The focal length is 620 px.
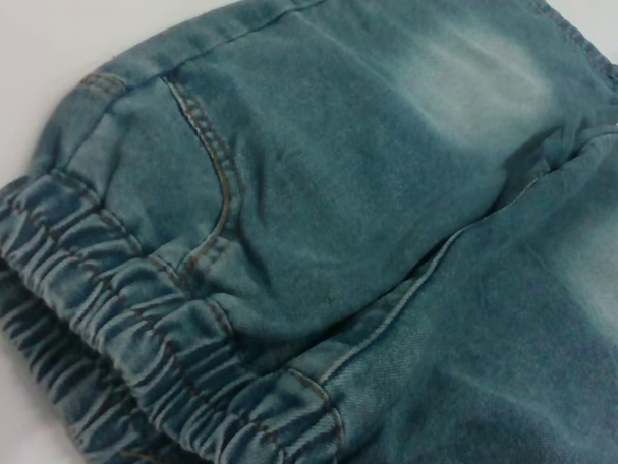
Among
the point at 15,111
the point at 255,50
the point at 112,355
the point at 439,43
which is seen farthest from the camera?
the point at 439,43

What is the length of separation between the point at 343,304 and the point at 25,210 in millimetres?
130

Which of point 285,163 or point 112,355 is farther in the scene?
point 285,163

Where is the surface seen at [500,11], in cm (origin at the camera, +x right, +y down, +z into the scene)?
(15.6, -18.1, 51.6)

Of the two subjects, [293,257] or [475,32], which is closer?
[293,257]

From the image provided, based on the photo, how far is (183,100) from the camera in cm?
30.3

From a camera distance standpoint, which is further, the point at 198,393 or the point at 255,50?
the point at 255,50

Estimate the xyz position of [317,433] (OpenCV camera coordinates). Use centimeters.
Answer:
(0.3, 7.3, 22.5)

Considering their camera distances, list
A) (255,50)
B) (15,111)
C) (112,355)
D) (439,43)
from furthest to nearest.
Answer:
(439,43), (255,50), (15,111), (112,355)

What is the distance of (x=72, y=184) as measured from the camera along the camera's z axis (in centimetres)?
24.5

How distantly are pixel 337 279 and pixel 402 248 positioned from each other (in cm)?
4.7

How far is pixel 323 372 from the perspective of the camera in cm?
24.1

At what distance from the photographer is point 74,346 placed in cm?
22.3

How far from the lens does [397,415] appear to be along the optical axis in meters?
0.262

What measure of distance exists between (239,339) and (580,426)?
0.600 feet

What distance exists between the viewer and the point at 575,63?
1.728 ft

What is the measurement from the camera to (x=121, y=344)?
212 mm

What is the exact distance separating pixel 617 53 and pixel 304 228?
0.430m

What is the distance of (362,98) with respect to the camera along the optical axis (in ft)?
1.214

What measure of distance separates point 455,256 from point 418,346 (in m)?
0.057

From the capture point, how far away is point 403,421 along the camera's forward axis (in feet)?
0.866

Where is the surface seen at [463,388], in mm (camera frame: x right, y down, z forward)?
(71, 72, 285)

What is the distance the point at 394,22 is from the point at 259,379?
0.293 meters
